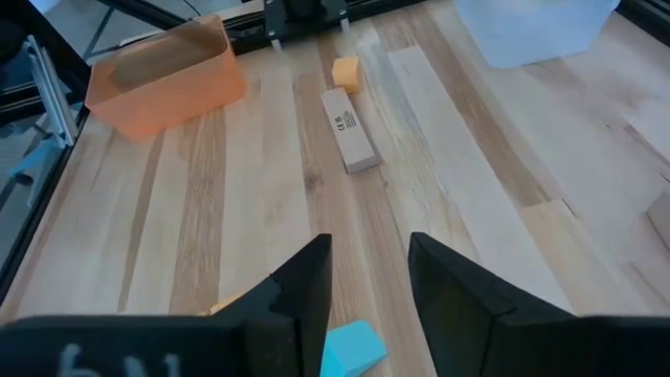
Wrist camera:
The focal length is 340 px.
**Is the light blue block @ x=345, y=351 or is the surface at x=633, y=53 the farther one from the camera?**
surface at x=633, y=53

**Along the viewing direction, how far away is the surface at x=53, y=292 in mm? Digits only.**
334

**Looking at this photo, is the surface at x=174, y=122 farther from the camera than the surface at x=552, y=129?**
yes

**Report the depth value at the surface at x=202, y=48. (Unit: mm) Digits only.**
496

**Depth reading at the surface at x=423, y=115 in mm? Digits only.**
372

**Can you tell how far the surface at x=180, y=155 is from the camera in mm? Digits only.**
420

